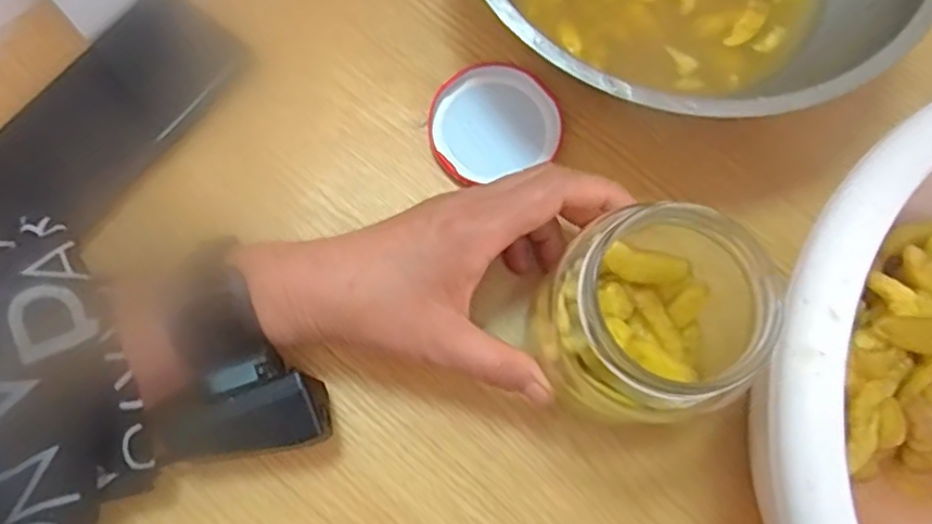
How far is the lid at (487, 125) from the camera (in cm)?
36.9
